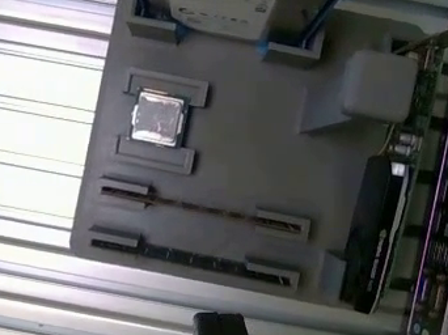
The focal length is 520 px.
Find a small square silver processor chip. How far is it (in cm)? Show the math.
Location: (160, 113)
Edges: (132, 113), (183, 123)
Size in the image = √((183 - 132)² + (123 - 113)²) = 52 px
True size ≈ 3.6 cm
Distance from the camera = focal length × true size / size in the image = 520 × 3.6 / 52 = 36.0 cm
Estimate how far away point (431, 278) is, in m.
0.341
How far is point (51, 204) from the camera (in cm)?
37.3
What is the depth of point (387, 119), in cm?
22.8
